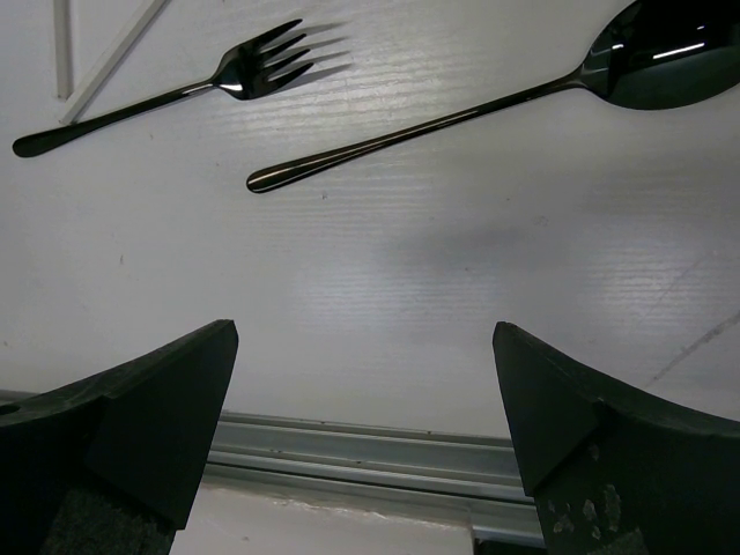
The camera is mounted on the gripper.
how far forward must the claw go to be level with the black spoon located at (666, 54)
Measure in meters.

0.066 metres

What side-to-side motion aligns the claw with the black spoon located at (666, 54) (meters)?

0.097 metres to the right

